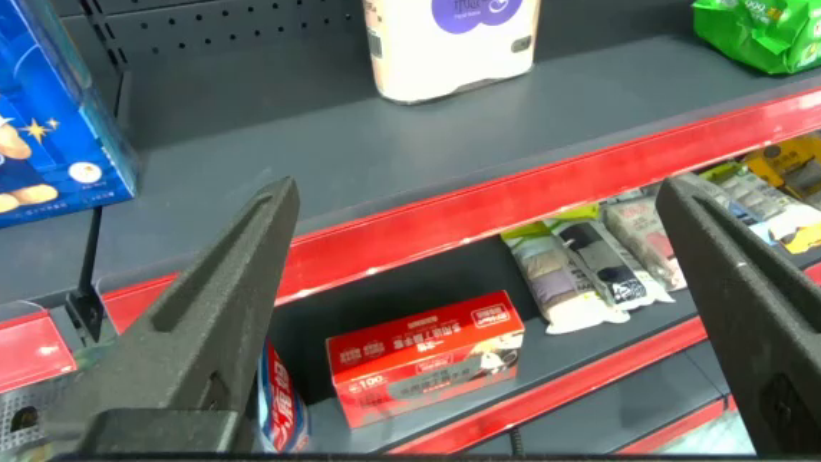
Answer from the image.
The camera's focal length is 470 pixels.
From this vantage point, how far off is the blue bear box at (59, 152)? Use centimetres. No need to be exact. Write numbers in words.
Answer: Twenty-nine centimetres
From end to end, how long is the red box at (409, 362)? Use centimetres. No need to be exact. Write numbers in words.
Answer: Twenty-four centimetres
